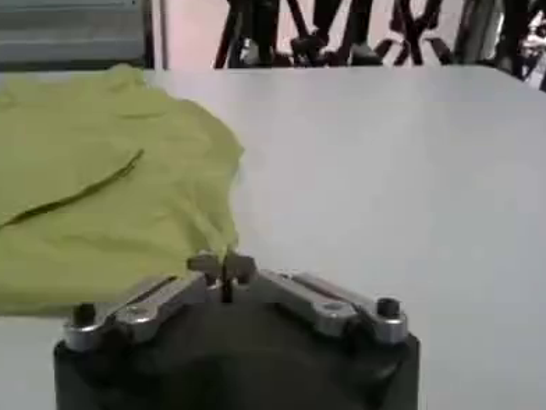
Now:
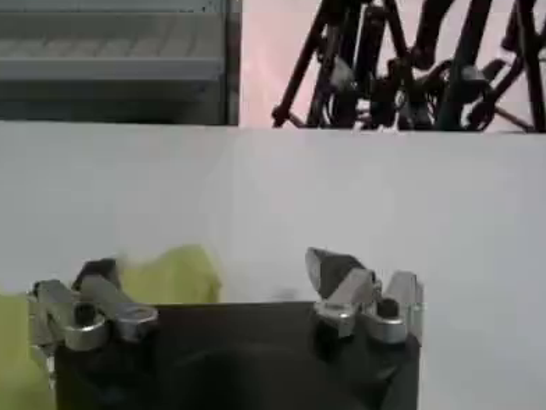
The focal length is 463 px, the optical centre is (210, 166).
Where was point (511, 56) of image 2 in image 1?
[400, 36]
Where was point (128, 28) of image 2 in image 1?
[62, 19]
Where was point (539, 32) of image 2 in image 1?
[419, 16]
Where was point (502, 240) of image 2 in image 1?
[292, 117]
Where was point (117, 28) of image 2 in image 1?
[52, 19]
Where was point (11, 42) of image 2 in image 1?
out of view
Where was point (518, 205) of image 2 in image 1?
[314, 101]
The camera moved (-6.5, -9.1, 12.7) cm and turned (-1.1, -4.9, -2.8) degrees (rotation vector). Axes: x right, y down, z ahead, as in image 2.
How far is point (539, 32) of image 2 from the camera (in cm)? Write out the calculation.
Same point in image 1: (419, 16)
Lens distortion: small
With the camera's turn undone = (419, 16) rotated by (1.1, 4.9, 2.8) degrees = (478, 11)
Shift in x = 478 − 539 = -61 px
Pixels from centre = 478 − 210 = 268 px
Depth = (focal length × move right − pixels from centre × move ahead) / shift = (463 × (-6.5) − 268 × 12.7) / (-61) = (-3009.5 − 3403.6) / (-61) = -6413.1 / (-61) = 105.1 cm
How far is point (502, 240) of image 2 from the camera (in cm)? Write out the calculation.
Same point in image 1: (292, 117)
Lens distortion: small
With the camera's turn undone = (292, 117) rotated by (1.1, 4.9, 2.8) degrees = (336, 112)
Shift in x = 336 − 502 = -166 px
Pixels from centre = 336 − 210 = 126 px
Depth = (focal length × move right − pixels from centre × move ahead) / shift = (463 × (-6.5) − 126 × 12.7) / (-166) = (-3009.5 − 1600.2) / (-166) = -4609.7 / (-166) = 27.8 cm
